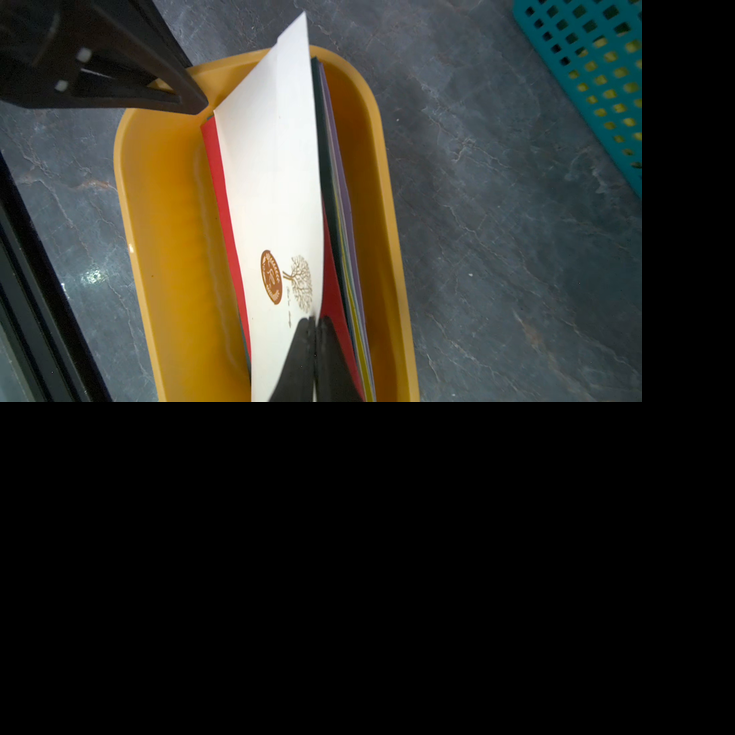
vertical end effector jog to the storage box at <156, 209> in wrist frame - Up: 8 millimeters
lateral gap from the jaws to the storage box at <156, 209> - Left: 118 millimeters
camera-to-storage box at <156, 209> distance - 166 millimeters
